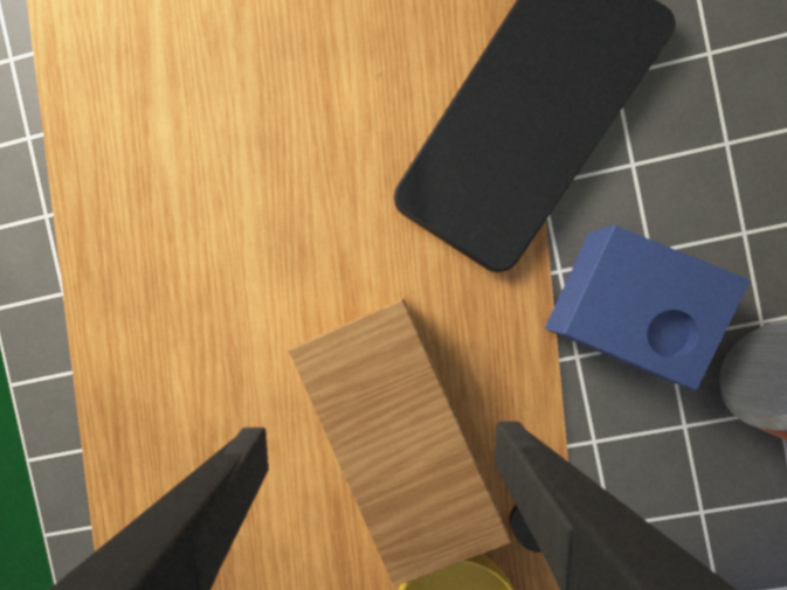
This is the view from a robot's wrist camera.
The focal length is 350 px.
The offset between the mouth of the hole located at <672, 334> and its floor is 0.6 centimeters.
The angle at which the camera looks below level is 87°.
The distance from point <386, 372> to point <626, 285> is 11.8 centimeters.
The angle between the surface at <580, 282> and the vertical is 1°.
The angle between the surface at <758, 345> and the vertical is 0°.
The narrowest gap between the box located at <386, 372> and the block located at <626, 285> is 6.2 centimeters.
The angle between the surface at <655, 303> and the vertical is 90°.
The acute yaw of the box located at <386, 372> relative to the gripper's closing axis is 67°.
